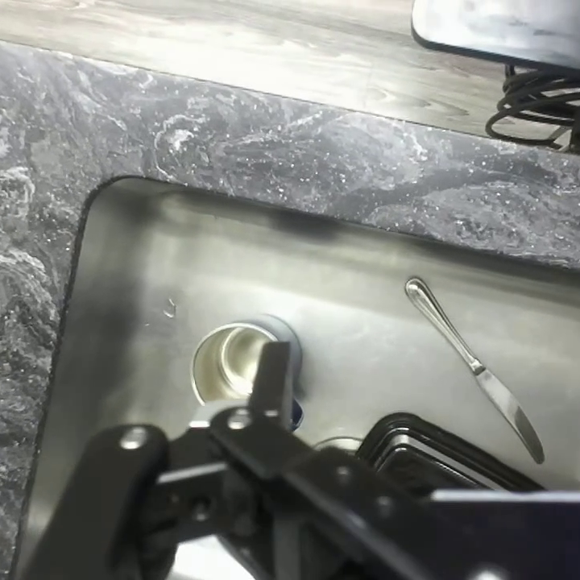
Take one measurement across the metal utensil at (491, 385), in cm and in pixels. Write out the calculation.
Real size ≈ 22.5 cm
Edge pixels: (408, 279), (544, 453)
Apparent size = √((544 - 408)² + (453 - 279)²) = 221 px
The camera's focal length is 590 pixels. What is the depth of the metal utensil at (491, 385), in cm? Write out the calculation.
Depth = focal length × real size / apparent size = 590 × 22.5 / 221 = 60.1 cm
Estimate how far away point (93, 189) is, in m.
0.476
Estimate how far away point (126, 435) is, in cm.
10.6
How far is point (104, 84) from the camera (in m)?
0.469
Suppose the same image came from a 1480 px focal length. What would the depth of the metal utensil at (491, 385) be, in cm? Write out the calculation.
Depth = focal length × real size / apparent size = 1480 × 22.5 / 221 = 150.7 cm
